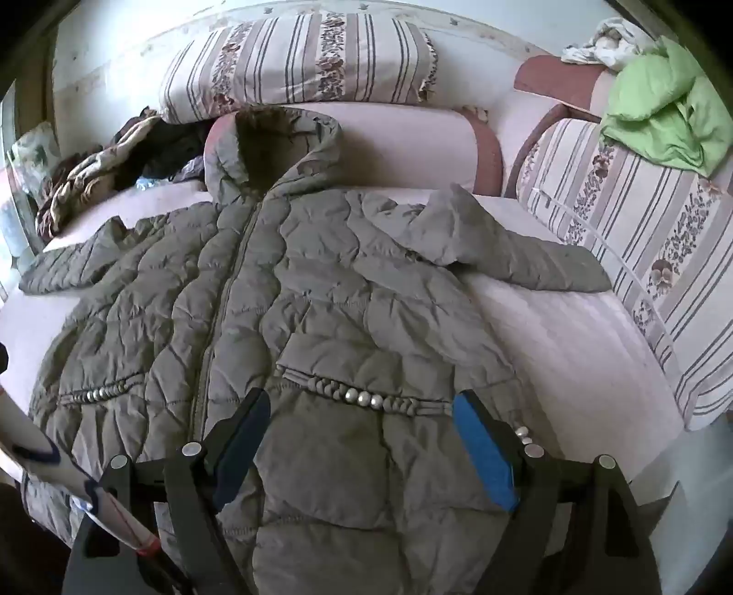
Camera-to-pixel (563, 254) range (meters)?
0.417 metres
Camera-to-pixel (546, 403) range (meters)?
0.245 metres
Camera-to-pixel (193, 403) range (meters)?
0.189 metres
